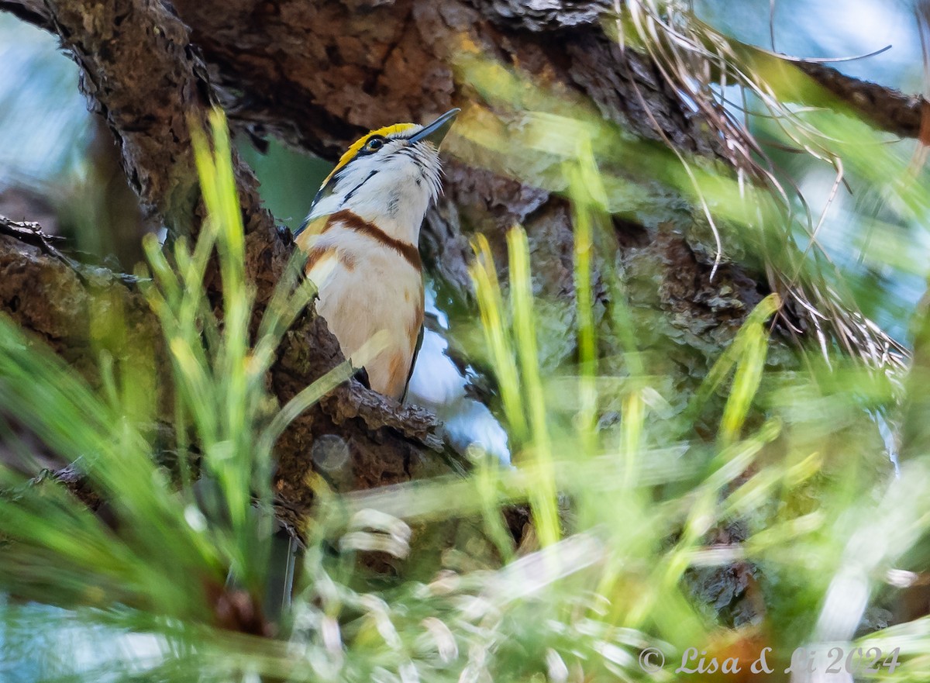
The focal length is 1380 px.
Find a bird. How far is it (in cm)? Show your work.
Pixel: (375, 247)
Endpoints: (369, 387), (386, 128)
Size in pixels = sqrt((386 - 369)^2 + (387 - 128)^2) = 260 px
Real size ≈ 9.0 cm
Distance = focal length * real size / size in pixels = 1380 * 9.0 / 260 = 47.8 cm
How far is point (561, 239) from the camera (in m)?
0.42
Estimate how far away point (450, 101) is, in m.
0.45
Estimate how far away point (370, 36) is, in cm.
43.9
